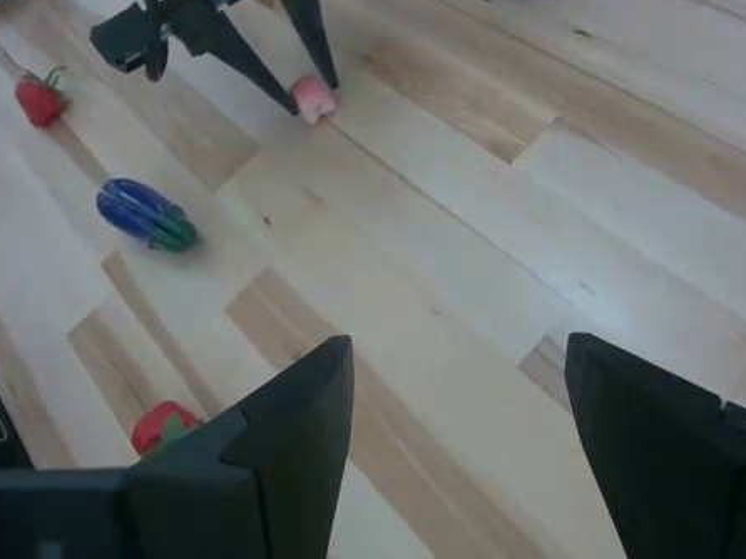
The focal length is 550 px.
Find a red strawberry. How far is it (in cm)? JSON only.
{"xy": [42, 101], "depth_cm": 42.8}
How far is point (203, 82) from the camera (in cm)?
41.8
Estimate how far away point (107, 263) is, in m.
0.37
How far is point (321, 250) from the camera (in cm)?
32.9
